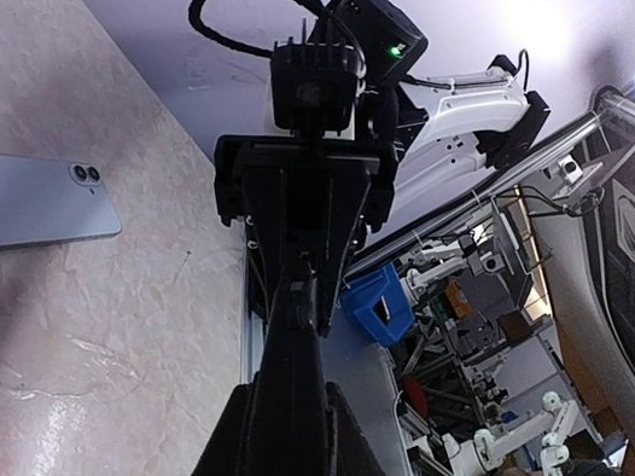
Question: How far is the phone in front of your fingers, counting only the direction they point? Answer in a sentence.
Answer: Along the gripper's pointing direction, the phone lies ahead of the fingertips by 17.5 cm.

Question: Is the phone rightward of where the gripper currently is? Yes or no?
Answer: No.

